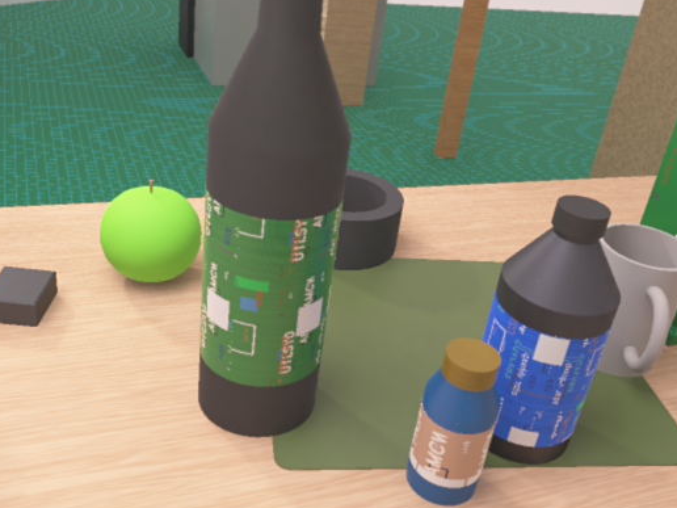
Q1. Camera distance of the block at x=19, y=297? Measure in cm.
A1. ~52.9cm.

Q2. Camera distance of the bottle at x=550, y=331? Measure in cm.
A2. ~42.6cm.

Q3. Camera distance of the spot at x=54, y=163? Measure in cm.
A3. ~247.7cm.

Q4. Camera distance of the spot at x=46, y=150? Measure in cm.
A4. ~255.6cm.

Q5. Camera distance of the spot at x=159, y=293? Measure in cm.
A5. ~59.0cm.

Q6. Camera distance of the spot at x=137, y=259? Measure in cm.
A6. ~56.3cm.

